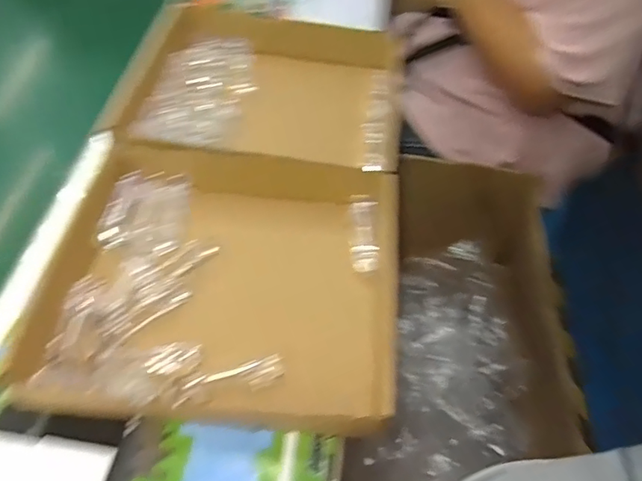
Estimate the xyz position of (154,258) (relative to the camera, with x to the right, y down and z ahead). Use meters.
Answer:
(-0.165, 0.017, 0.526)

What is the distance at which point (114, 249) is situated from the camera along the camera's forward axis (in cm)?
53.1

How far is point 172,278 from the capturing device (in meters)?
0.515

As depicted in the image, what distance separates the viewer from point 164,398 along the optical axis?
1.474 feet

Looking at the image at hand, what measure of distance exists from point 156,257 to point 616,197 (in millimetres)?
1109

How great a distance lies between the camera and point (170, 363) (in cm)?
46.3

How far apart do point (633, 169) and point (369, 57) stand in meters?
0.768

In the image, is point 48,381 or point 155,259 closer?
point 48,381

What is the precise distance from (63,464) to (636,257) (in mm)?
1311

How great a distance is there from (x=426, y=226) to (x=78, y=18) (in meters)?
0.691

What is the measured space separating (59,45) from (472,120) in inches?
26.89

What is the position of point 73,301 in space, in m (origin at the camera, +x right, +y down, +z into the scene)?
(-0.224, 0.055, 0.482)

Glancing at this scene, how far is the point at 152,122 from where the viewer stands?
0.622 meters

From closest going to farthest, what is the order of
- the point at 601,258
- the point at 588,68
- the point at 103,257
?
the point at 103,257 → the point at 588,68 → the point at 601,258

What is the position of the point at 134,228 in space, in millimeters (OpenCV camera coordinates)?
(-193, -13, 551)

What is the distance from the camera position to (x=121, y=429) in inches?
17.35

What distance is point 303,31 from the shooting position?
0.748 metres

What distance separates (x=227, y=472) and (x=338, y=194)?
0.293m

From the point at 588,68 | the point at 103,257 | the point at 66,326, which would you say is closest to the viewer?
the point at 66,326

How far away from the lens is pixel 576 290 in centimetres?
143.4

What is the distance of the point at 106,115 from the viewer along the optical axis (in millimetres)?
613

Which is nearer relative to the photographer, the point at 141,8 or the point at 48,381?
the point at 48,381

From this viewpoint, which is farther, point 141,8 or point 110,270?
point 141,8
